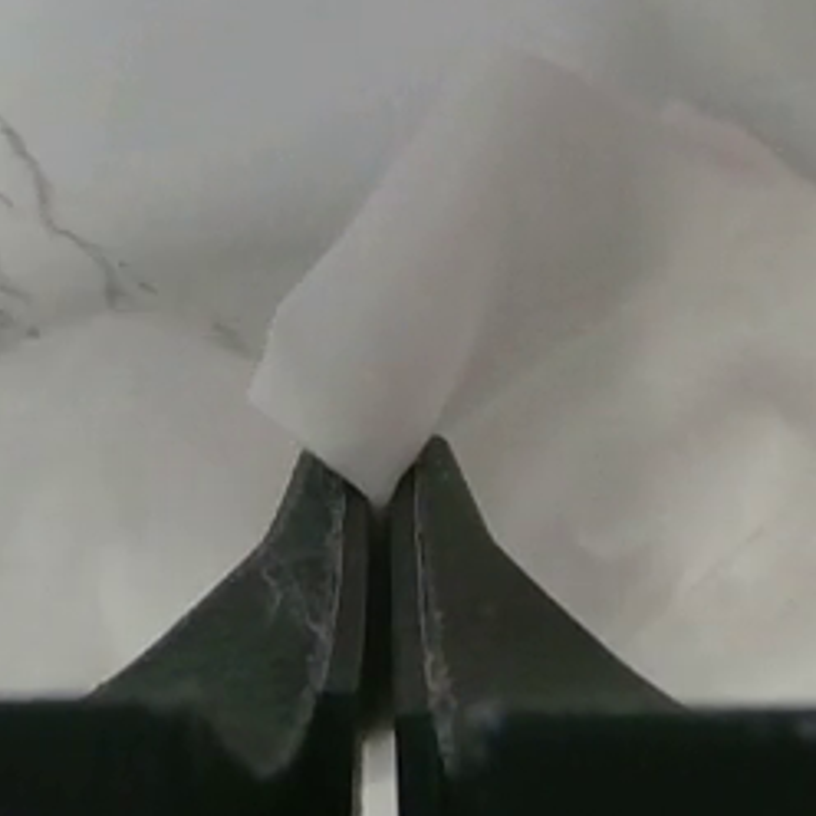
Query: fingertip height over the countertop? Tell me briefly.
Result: The tool tip's height over the countertop is 95mm.
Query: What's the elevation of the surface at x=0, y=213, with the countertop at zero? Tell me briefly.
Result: The surface at x=0, y=213 is 0mm above the countertop.
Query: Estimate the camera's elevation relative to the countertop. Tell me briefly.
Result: The camera is 238mm above the countertop.
